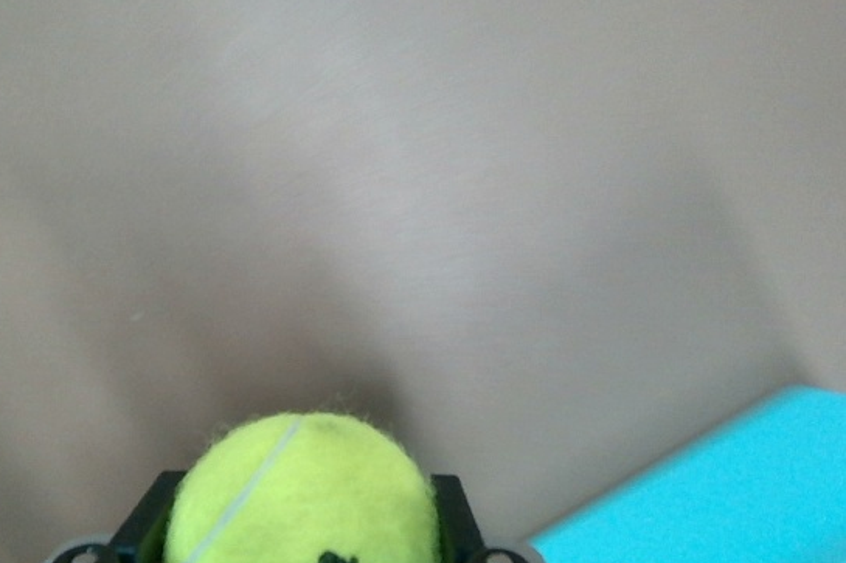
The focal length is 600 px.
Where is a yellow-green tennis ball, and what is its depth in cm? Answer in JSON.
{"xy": [303, 546], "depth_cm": 12.4}
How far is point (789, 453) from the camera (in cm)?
21.8
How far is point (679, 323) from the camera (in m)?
0.247
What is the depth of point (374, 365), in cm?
24.4
